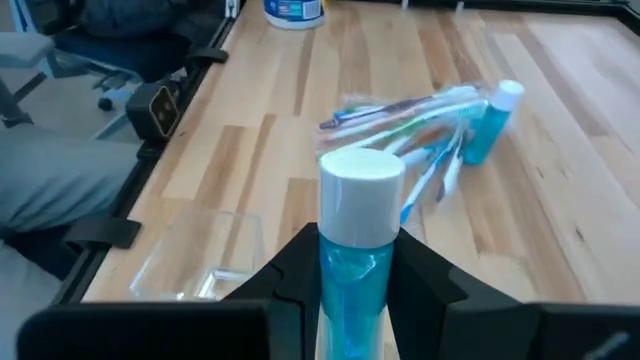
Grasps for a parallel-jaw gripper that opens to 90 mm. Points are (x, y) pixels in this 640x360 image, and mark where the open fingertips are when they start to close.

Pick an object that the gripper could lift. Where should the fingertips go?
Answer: [[86, 264], [117, 201]]

